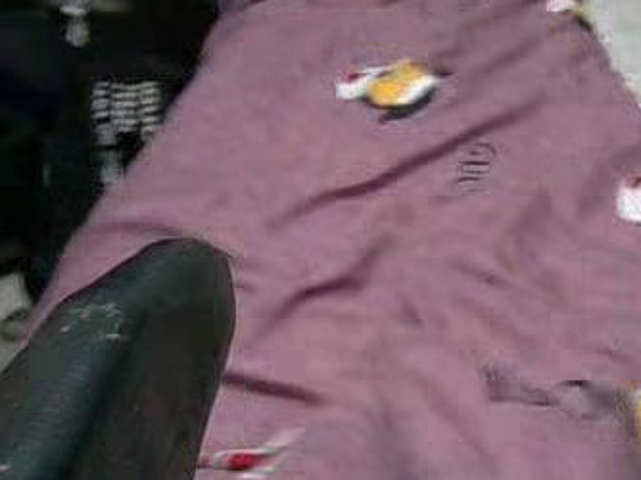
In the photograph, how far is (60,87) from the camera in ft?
3.74

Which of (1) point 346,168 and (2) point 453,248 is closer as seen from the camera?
(2) point 453,248

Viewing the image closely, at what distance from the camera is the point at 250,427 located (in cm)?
36.2

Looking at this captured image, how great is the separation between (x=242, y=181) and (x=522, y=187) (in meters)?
0.20

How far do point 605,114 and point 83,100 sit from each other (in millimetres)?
744

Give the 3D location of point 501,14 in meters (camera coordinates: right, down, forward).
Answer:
(0.211, -0.265, 0.891)

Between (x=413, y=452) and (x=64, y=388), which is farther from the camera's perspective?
(x=413, y=452)

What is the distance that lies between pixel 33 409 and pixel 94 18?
3.645ft

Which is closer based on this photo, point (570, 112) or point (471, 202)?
point (471, 202)

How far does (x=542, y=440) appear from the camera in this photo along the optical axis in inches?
11.09

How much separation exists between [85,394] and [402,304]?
35.7 cm

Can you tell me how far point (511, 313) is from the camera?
0.39 meters

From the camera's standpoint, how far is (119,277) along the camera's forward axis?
0.283ft

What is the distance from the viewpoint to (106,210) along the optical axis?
58.3cm

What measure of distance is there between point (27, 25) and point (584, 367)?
3.267ft

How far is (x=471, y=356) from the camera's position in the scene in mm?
336

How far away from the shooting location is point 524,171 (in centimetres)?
55.4

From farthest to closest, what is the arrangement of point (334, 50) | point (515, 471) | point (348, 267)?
point (334, 50) > point (348, 267) > point (515, 471)

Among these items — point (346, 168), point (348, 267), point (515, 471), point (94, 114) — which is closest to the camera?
point (515, 471)

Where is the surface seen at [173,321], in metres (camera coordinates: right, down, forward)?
(-0.015, 0.008, 0.085)

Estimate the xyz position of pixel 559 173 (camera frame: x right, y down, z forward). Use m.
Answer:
(0.171, -0.048, 0.544)

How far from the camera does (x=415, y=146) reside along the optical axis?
605 millimetres

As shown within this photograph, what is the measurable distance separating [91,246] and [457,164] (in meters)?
0.26
